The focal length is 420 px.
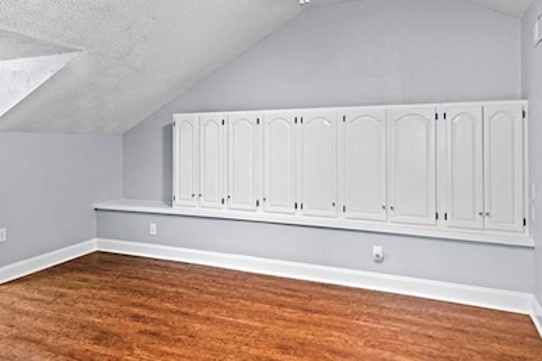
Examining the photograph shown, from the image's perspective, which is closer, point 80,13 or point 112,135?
point 80,13

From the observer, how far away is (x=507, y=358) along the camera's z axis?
278 centimetres

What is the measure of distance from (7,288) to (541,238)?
4326 millimetres

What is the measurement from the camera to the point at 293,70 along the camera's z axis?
447 centimetres

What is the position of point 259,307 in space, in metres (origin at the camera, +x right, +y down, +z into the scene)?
(-0.10, 1.00, 3.52)

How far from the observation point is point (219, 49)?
4.36m

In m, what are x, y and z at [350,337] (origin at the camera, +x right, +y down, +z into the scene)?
(0.53, 1.05, 3.02)

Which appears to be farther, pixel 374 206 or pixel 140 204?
pixel 140 204

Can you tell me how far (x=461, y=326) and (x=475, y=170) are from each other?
3.94ft

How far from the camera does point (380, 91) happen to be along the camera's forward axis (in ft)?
13.6

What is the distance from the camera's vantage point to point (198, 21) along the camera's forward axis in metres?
3.69

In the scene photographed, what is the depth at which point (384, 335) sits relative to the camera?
10.1 ft

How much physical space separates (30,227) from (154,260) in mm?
1314

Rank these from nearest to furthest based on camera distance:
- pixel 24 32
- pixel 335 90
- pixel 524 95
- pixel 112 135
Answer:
pixel 24 32, pixel 524 95, pixel 335 90, pixel 112 135

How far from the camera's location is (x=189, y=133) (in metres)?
4.51

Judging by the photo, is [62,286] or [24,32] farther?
[62,286]

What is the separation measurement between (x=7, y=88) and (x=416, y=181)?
3.65 meters

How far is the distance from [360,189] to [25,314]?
2.91m

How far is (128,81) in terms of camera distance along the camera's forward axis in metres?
4.10

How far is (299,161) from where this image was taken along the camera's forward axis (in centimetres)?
407

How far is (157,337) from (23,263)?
2042mm

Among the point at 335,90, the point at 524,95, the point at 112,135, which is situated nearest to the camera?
the point at 524,95

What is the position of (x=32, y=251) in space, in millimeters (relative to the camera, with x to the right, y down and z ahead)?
(-2413, 704, 4246)
